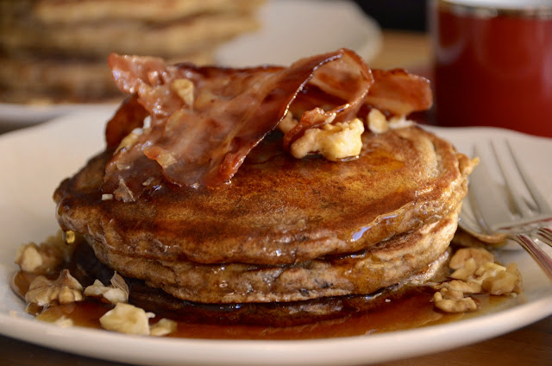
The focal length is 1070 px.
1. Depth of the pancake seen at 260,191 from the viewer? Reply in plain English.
In camera coordinates, the pancake seen at 260,191 has a depth of 29.5 centimeters.
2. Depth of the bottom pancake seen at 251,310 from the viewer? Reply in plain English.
In camera coordinates, the bottom pancake seen at 251,310 has a depth of 29.0 centimeters.
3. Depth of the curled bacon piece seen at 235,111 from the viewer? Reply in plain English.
In camera coordinates, the curled bacon piece seen at 235,111 has a depth of 31.9 centimeters.
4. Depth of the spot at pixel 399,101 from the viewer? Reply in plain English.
In camera coordinates, the spot at pixel 399,101 has a depth of 33.2 centimeters.
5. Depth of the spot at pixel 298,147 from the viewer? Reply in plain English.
In camera coordinates, the spot at pixel 298,147 has a depth of 30.6 centimeters.
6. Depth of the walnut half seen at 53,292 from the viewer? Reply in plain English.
In camera coordinates, the walnut half seen at 53,292 has a depth of 29.9 centimeters.
